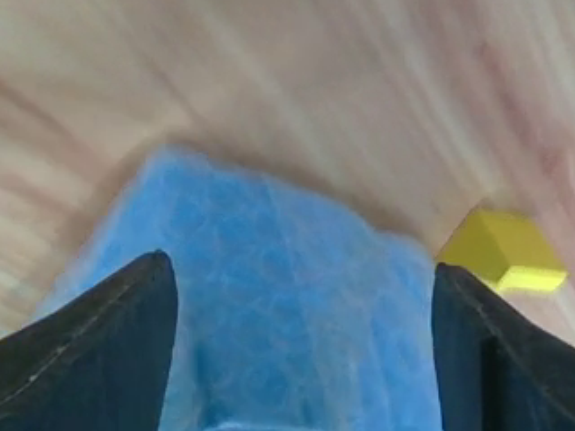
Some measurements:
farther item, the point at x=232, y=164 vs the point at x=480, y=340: point at x=232, y=164
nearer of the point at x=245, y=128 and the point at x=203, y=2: point at x=203, y=2
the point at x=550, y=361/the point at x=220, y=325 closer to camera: point at x=550, y=361
